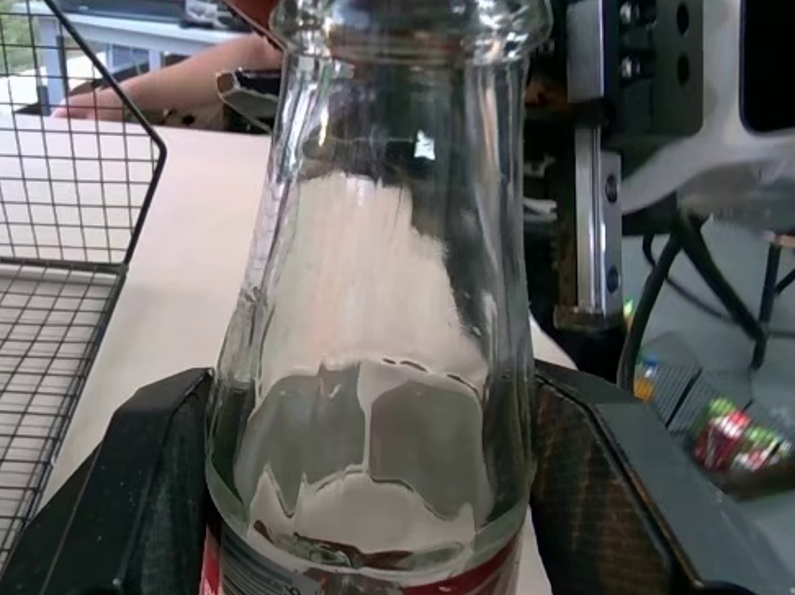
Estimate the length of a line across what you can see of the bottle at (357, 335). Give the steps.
Real span ≈ 3.7 cm
Edges: (230, 327), (529, 346)
Apparent span = √((529 − 230)² + (346 − 327)²) = 300 px
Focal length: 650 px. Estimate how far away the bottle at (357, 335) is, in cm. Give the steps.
Depth = focal length × real span ÷ apparent span = 650 × 3.7 ÷ 300 = 8.0 cm
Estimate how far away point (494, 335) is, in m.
0.08
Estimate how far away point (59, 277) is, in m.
0.33
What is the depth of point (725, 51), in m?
0.12
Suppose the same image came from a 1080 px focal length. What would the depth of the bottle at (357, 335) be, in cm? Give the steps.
Depth = focal length × real span ÷ apparent span = 1080 × 3.7 ÷ 300 = 13.3 cm
